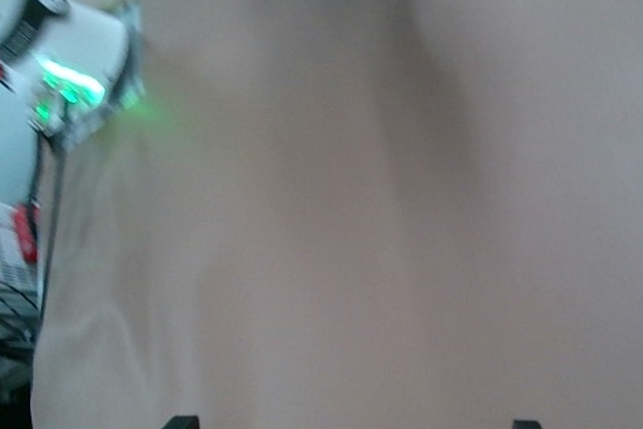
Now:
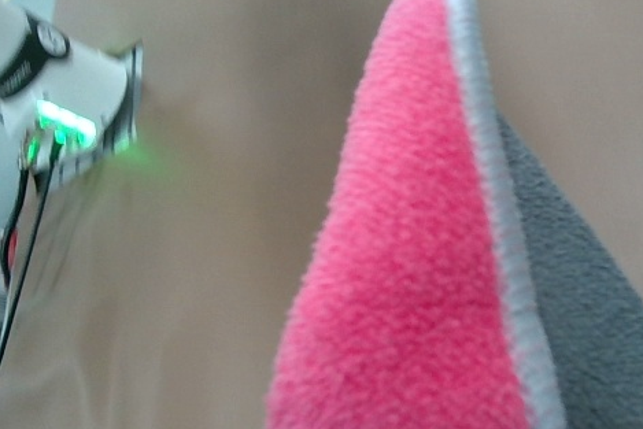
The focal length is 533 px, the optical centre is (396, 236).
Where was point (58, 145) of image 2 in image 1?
[69, 104]
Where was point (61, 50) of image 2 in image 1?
[60, 6]
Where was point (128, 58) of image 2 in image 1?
[123, 13]
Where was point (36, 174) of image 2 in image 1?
[51, 135]
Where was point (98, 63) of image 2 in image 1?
[96, 20]
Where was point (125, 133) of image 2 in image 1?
[132, 88]
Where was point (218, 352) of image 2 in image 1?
[249, 280]
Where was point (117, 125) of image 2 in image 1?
[123, 81]
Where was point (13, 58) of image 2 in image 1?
[13, 18]
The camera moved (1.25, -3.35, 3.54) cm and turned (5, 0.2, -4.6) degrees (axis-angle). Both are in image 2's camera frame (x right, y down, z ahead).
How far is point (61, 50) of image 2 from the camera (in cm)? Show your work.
Match in image 1: (60, 6)
Lens distortion: small
Without the rotation = (60, 6) rotated by (-5, -0.2, 4.6) degrees = (86, 34)
Shift in x = 86 − 61 = 25 px
Pixels from centre = 86 − 396 = -310 px
Depth = (focal length × move right − pixels from centre × move ahead) ÷ shift = (533 × 1.25 − (-310) × 3.54) ÷ 25 = (666.25 − (-1097.4)) ÷ 25 = 1763.65 ÷ 25 = 70.5 cm
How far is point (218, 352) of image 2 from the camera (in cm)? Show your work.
Match in image 1: (249, 280)
Lens distortion: small
Without the rotation = (249, 280) rotated by (-5, -0.2, 4.6) degrees = (241, 315)
Shift in y = 315 − 352 = -37 px
Pixels from centre = 315 − 236 = 79 px
Depth = (focal length × move down − pixels from centre × move ahead) ÷ shift = (533 × (-3.35) − 79 × 3.54) ÷ (-37) = (-1785.55 − 279.66) ÷ (-37) = -2065.21 ÷ (-37) = 55.8 cm
